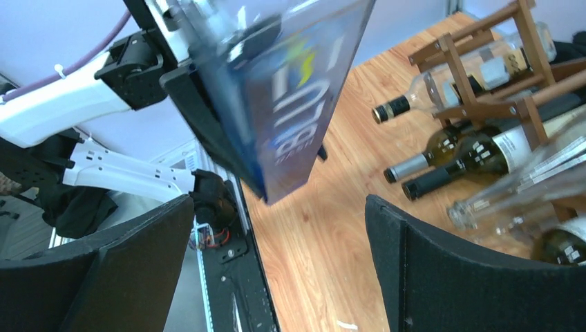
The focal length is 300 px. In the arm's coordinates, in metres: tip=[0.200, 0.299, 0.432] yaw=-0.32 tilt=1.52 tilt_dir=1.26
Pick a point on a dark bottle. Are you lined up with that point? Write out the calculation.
Dark bottle: at (436, 155)
Where the gripper would land if lowered straight down: (367, 329)
Error right in the image ≈ 0.158 m
Error up in the image ≈ 0.230 m
Image right, in the arm's axes = (cos(yaw), sin(yaw)) = (cos(-0.32), sin(-0.32)) = (0.949, -0.315)
Image up, in the arm's axes = (-sin(yaw), cos(yaw)) = (0.315, 0.949)
Move = error right × image right + error up × image up = 0.158 × (0.949, -0.315) + 0.230 × (0.315, 0.949) = (0.222, 0.168) m
Goal = tip + move = (0.200, 0.299) + (0.222, 0.168) = (0.422, 0.467) m
Length of the move = √(0.222² + 0.168²) = 0.278 m
Lined up (within 0.02 m)? 0.278 ≥ 0.02, so no
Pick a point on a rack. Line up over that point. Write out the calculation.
Rack: at (493, 107)
Where the gripper would land if lowered straight down: (367, 329)
Error right in the image ≈ 0.209 m
Error up in the image ≈ 0.200 m
Image right, in the arm's axes = (cos(yaw), sin(yaw)) = (cos(-0.32), sin(-0.32)) = (0.949, -0.315)
Image up, in the arm's axes = (-sin(yaw), cos(yaw)) = (0.315, 0.949)
Move = error right × image right + error up × image up = 0.209 × (0.949, -0.315) + 0.200 × (0.315, 0.949) = (0.261, 0.124) m
Goal = tip + move = (0.200, 0.299) + (0.261, 0.124) = (0.461, 0.423) m
Length of the move = √(0.261² + 0.124²) = 0.289 m
Lined up to begin with (within 0.02 m)? 0.289 ≥ 0.02, so no
